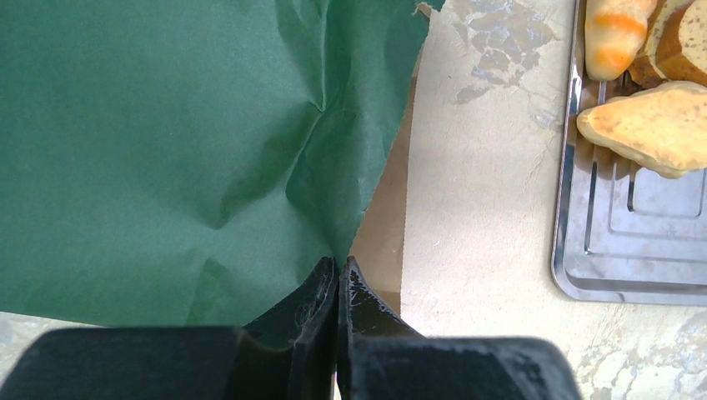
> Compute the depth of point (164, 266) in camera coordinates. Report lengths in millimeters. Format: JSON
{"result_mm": 266}
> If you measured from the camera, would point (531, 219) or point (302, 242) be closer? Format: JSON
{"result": "point (302, 242)"}
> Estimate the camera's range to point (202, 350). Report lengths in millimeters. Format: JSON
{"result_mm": 32}
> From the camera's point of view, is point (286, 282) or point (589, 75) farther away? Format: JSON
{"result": "point (589, 75)"}
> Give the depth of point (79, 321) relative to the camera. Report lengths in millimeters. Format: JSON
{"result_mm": 264}
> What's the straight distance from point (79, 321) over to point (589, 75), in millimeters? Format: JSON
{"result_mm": 470}
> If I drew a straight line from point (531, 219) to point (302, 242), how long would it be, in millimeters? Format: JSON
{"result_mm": 216}
